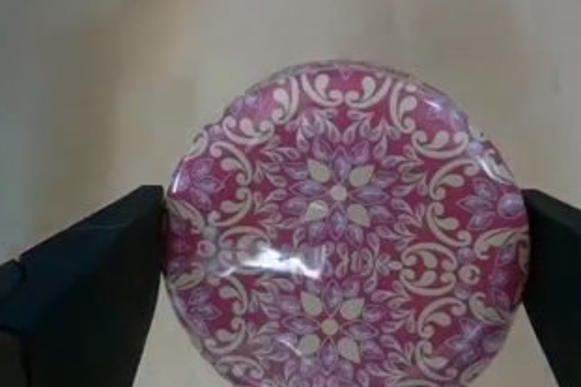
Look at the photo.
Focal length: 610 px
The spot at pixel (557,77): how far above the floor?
0.0 inches.
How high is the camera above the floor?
9.1 inches.
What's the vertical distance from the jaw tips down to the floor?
5.0 inches.
